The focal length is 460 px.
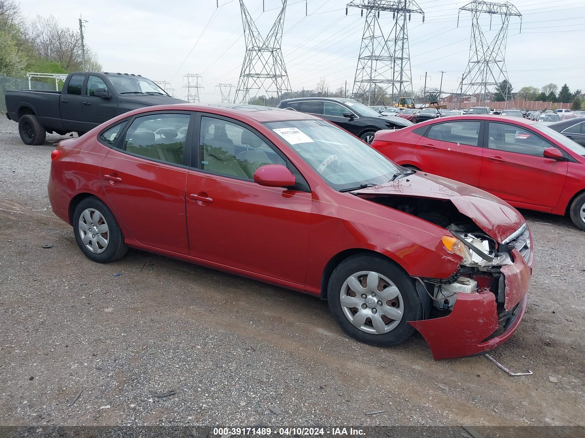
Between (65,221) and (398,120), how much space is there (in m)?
10.00

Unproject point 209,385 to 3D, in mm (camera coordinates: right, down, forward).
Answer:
(-524, 1049, 2904)

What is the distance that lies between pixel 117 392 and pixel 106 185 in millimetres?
2301

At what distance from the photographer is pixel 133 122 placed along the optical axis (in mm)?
4570

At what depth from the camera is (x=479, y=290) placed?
3172 millimetres

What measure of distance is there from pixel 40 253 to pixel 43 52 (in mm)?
63531

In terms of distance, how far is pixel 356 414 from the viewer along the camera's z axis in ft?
8.84

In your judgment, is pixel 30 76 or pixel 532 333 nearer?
pixel 532 333

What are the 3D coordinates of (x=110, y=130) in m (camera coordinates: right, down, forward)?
(-1.85, -0.90, 4.71)

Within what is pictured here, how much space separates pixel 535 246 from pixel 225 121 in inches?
168

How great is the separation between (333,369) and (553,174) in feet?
17.3

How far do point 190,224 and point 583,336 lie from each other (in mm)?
3393

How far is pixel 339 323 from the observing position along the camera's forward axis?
139 inches

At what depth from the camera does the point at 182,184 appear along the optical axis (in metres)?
4.05

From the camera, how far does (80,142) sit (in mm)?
4867

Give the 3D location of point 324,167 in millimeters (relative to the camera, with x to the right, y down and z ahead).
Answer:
(259, -416, 3764)

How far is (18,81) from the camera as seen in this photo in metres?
29.5

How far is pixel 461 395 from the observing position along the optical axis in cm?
293

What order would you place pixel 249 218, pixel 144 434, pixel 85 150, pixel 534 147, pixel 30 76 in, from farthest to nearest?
pixel 30 76, pixel 534 147, pixel 85 150, pixel 249 218, pixel 144 434

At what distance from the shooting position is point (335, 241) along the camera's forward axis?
341 cm

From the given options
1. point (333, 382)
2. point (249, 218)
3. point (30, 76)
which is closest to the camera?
point (333, 382)

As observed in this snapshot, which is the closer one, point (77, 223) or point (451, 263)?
point (451, 263)

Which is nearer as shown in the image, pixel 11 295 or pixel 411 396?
pixel 411 396
